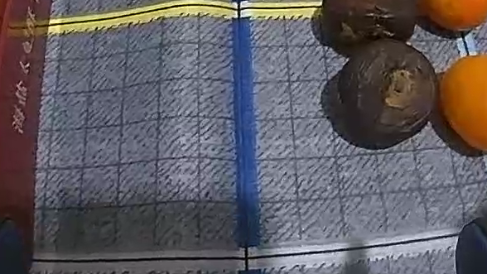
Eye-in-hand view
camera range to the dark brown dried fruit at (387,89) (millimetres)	179
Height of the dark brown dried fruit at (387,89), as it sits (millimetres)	31
